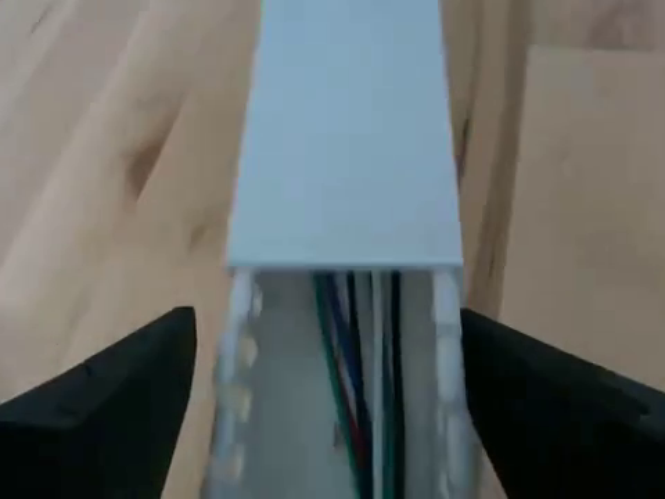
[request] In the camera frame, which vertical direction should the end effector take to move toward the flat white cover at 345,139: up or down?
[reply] Up
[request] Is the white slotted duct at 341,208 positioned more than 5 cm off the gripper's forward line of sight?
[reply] No
